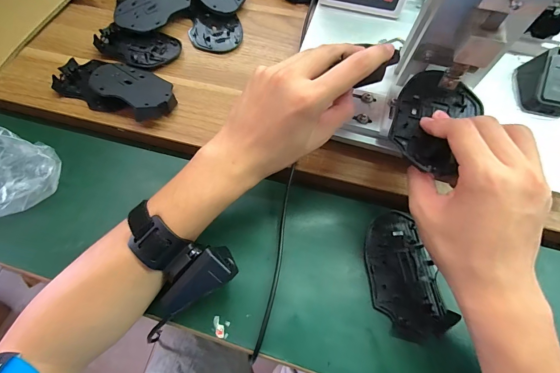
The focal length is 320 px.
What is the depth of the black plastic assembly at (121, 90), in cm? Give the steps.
Edges: (52, 75), (176, 106)
Physical span ≈ 15.8 cm
Span in pixels = √((176 - 52)² + (106 - 75)²) = 128 px
Distance from the camera = focal length × physical span / span in pixels = 320 × 15.8 / 128 = 39.5 cm
